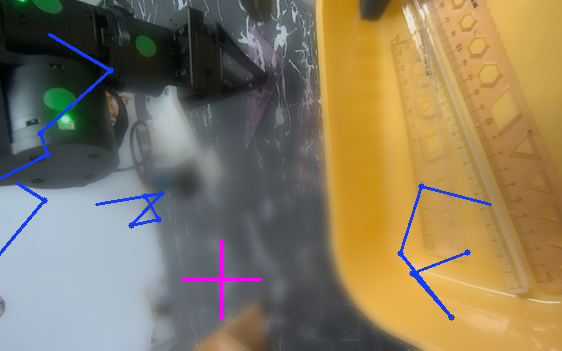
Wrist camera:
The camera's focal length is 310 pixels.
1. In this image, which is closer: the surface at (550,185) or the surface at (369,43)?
The surface at (550,185)
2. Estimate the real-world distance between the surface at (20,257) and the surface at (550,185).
741 mm
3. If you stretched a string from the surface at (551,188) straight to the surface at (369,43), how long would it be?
149 mm
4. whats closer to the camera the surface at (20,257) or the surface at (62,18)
The surface at (62,18)
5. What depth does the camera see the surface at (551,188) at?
164 mm
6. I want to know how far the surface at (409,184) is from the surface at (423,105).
58 mm
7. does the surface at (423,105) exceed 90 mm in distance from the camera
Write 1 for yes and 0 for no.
1
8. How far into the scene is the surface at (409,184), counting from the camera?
231 mm
